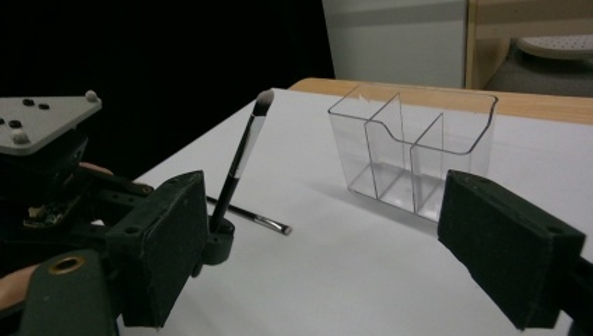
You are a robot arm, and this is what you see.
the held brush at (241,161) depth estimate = 16.3cm.
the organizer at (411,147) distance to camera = 24.0cm.
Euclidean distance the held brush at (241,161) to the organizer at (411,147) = 14.4cm.
